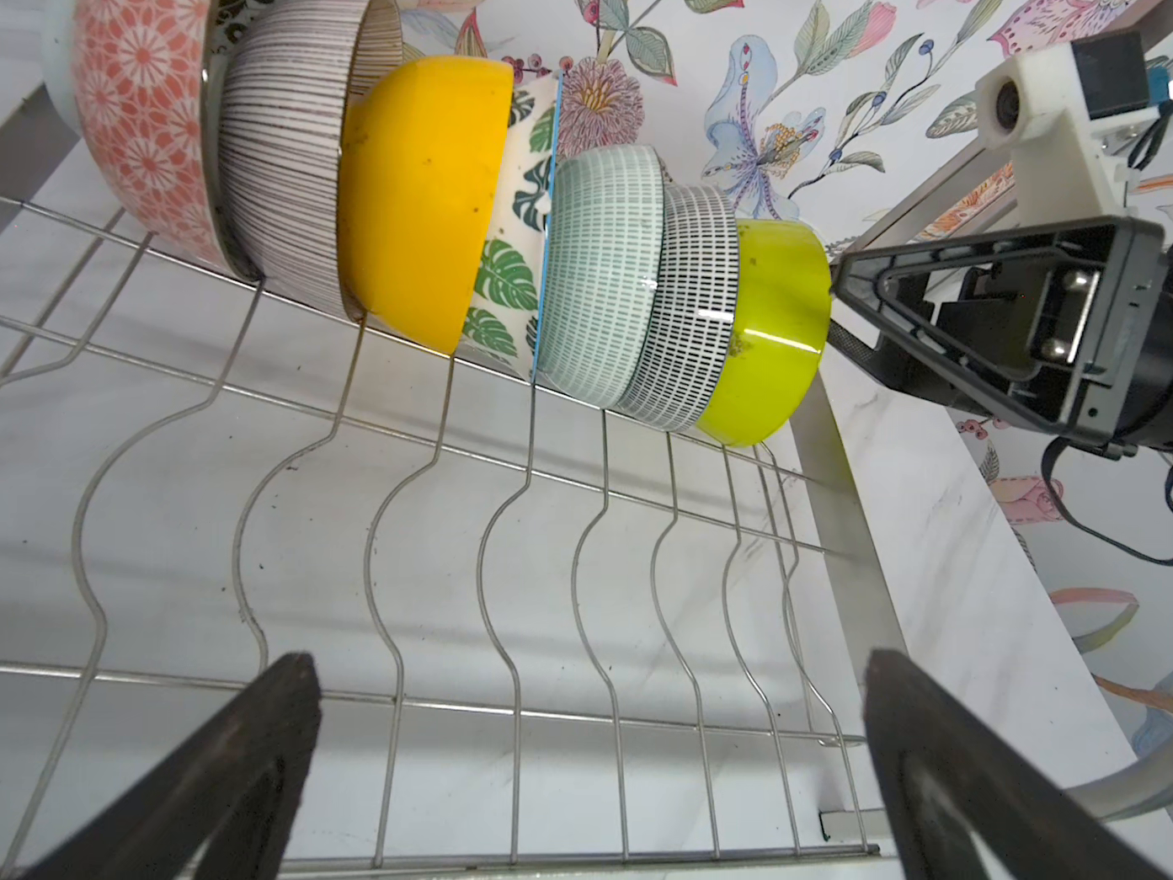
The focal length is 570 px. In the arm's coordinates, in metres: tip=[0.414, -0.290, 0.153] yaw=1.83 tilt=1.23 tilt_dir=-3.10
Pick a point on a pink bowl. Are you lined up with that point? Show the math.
Pink bowl: at (142, 74)
Spot straight below the gripper: (376, 782)
Gap right in the image ≈ -0.123 m
Gap up in the image ≈ 0.135 m
Image right, in the arm's axes = (cos(yaw), sin(yaw)) = (cos(1.83), sin(1.83)) = (-0.256, 0.967)
Image up, in the arm's axes = (-sin(yaw), cos(yaw)) = (-0.967, -0.256)
Move = gap right * image right + gap up * image up = -0.123 * (-0.256, 0.967) + 0.135 * (-0.967, -0.256) = (-0.099, -0.154) m
Goal = tip + move = (0.414, -0.290) + (-0.099, -0.154) = (0.315, -0.444) m
Length of the move = sqrt((-0.099)^2 + (-0.154)^2) = 0.183 m
Lined up (within 0.02 m)? 0.183 >= 0.02, so no
